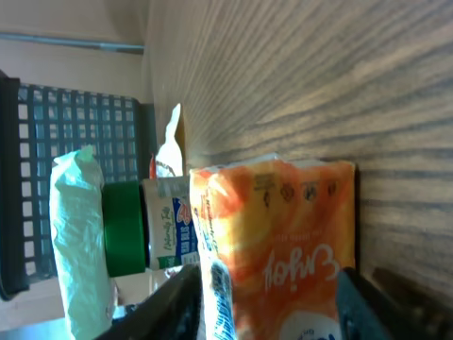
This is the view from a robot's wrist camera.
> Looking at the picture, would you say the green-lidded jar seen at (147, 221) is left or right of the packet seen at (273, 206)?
left
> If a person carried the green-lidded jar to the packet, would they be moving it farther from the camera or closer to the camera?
closer
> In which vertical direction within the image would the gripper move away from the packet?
down
